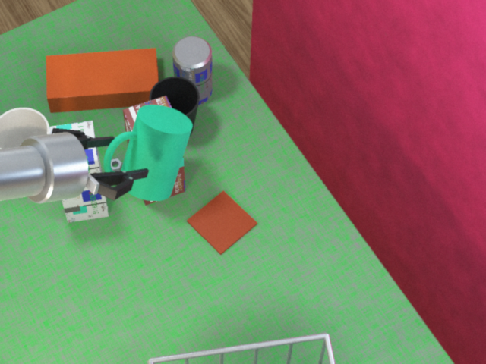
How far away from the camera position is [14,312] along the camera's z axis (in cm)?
175.7

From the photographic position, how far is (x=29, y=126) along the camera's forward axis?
184.3 centimetres

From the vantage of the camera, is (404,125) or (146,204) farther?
(404,125)

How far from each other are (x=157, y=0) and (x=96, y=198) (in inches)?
18.28

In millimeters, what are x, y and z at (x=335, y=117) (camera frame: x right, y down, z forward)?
(190, -133, 2289)

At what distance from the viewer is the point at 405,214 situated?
2196 millimetres

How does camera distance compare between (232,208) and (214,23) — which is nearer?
(232,208)

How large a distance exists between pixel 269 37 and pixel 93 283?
842 mm

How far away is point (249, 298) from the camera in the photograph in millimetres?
1777

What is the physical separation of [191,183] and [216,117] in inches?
5.36

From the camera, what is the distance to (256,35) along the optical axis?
248.1 centimetres

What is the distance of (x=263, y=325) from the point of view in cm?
175.5

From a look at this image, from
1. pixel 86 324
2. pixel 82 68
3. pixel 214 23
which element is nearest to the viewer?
pixel 86 324

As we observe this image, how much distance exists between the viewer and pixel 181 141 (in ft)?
4.796

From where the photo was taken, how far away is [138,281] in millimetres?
1787

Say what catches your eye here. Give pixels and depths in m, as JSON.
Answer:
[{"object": "box", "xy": [100, 80], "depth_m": 1.916}, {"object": "can", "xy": [194, 64], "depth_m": 1.845}]

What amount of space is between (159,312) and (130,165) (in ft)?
1.189

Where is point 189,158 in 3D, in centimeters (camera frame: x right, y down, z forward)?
(-9.1, -3.9, 189.8)
